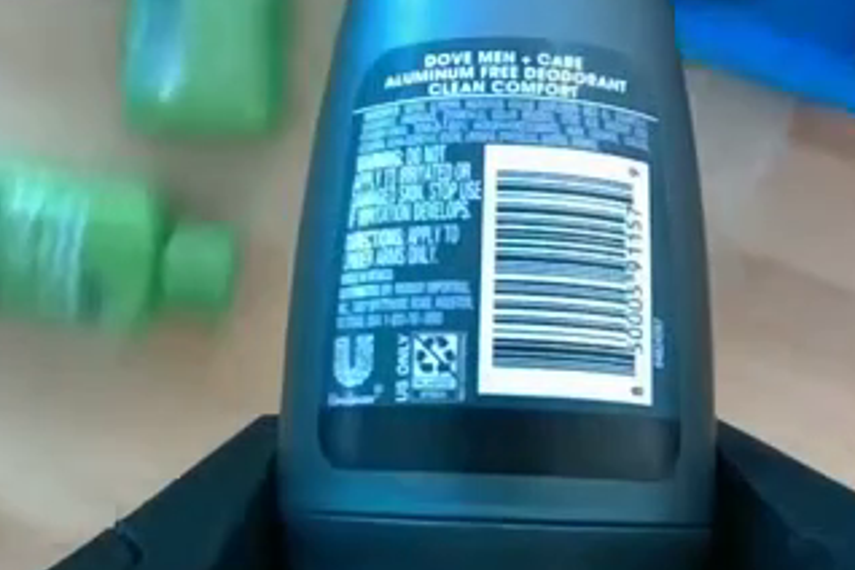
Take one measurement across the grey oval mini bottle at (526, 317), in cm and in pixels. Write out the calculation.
Actual size ≈ 4.1 cm
Edges: (291, 317), (708, 317)
Size in the image = 708 - 291 = 417 px
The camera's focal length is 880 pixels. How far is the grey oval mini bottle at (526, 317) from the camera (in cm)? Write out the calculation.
Depth = focal length * actual size / size in the image = 880 * 4.1 / 417 = 8.7 cm
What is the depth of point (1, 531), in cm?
23.1
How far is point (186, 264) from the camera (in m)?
0.206
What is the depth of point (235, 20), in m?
0.197
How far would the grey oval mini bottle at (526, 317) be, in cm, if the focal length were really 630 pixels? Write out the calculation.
Depth = focal length * actual size / size in the image = 630 * 4.1 / 417 = 6.2 cm
